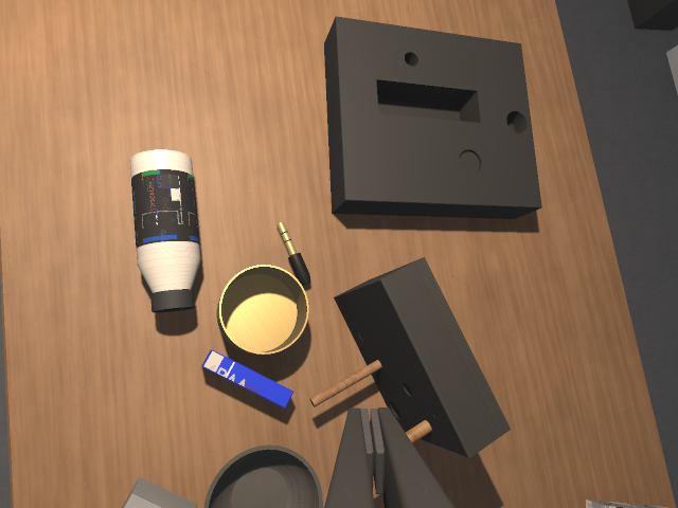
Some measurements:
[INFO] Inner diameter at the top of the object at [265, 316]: 0.063m
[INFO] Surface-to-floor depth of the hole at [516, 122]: 0.018m
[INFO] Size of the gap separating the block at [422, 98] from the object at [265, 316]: 0.075m
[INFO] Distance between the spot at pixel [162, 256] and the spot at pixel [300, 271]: 0.110m
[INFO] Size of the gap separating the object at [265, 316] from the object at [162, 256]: 0.017m
